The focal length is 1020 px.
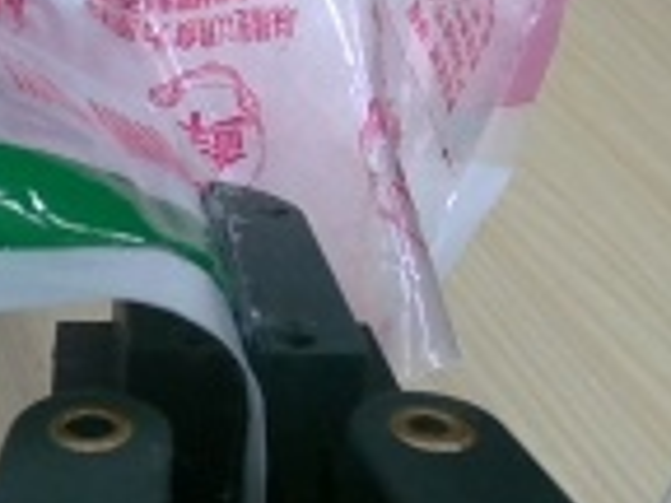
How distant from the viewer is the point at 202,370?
0.08m

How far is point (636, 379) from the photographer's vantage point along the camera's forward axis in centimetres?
36.1

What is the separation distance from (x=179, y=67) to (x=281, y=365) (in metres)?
0.08

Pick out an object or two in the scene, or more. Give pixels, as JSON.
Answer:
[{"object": "bag", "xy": [151, 16]}]

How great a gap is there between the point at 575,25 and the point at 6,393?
34.0 centimetres

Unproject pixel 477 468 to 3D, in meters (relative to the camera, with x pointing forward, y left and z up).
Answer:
(0.075, -0.009, -0.015)

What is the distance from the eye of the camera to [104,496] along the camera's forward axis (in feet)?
0.22

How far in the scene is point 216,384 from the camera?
0.08 metres

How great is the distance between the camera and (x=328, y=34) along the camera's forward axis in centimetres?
15.6

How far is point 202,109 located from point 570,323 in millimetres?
245

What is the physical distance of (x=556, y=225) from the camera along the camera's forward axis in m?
0.40

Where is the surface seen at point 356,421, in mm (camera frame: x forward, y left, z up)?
(79, -1, -13)

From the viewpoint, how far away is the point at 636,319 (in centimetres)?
38.0

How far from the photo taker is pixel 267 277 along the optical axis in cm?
9.5
